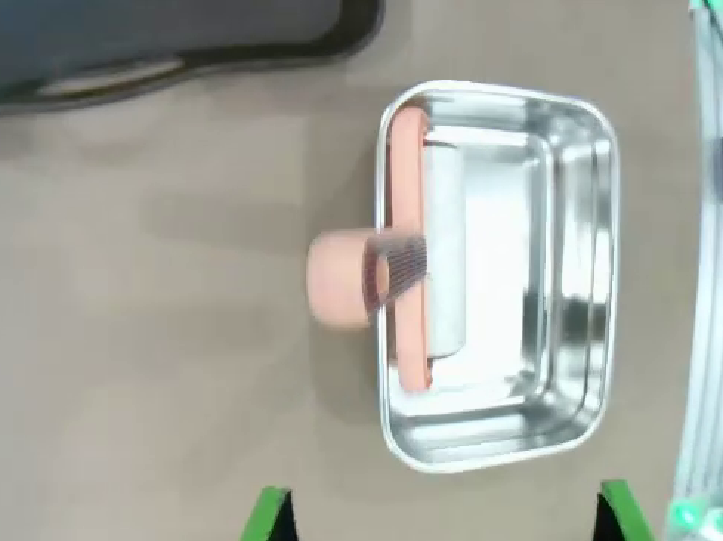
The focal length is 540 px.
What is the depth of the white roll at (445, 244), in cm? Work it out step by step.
True size ≈ 10.2 cm
Edges: (445, 145), (445, 356)
Size in the image = 356 − 145 = 211 px
Distance = focal length × true size / size in the image = 540 × 10.2 / 211 = 26.1 cm
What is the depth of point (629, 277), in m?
0.344
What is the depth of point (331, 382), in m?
0.296
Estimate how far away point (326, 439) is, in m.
0.302
